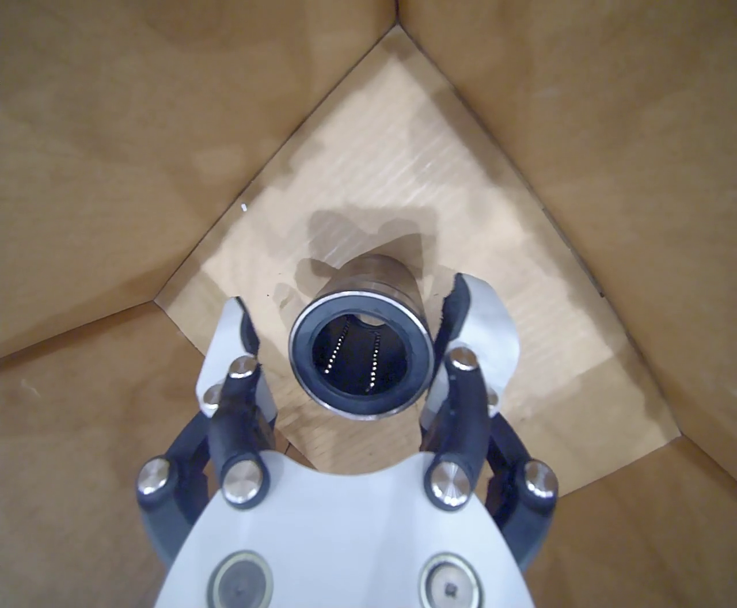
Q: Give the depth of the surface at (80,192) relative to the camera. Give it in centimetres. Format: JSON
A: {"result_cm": 7.6}
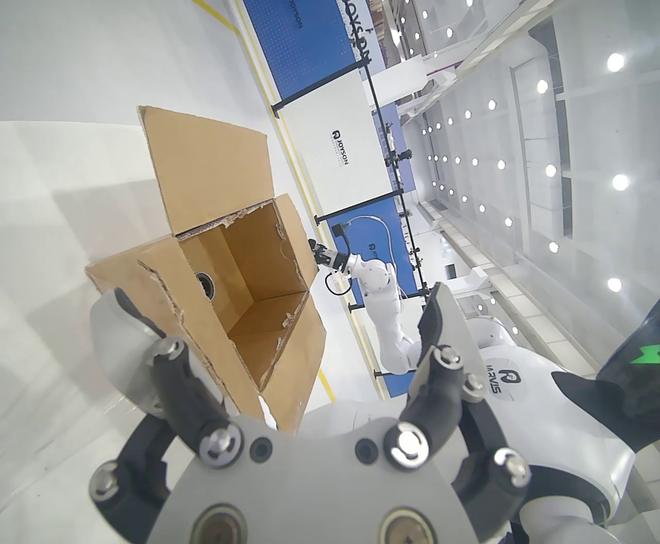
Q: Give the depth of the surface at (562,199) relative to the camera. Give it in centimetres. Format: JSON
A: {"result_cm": 425.2}
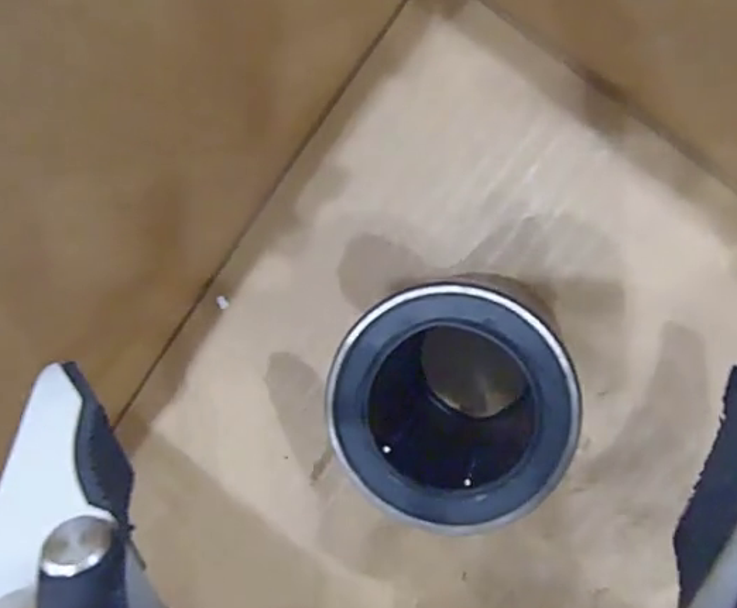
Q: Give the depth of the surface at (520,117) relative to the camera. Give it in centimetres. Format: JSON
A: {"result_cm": 18.9}
